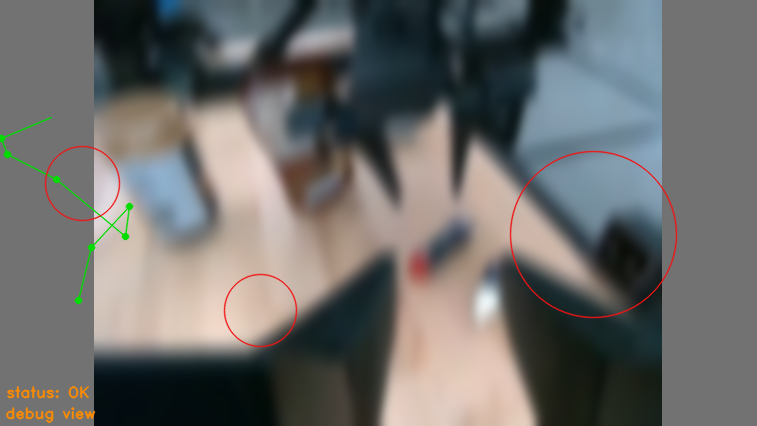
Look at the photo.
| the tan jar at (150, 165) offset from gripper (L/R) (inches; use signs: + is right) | -7.6 |
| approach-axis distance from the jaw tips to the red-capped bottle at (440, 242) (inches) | 7.8 |
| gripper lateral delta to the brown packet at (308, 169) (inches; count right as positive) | -3.7 |
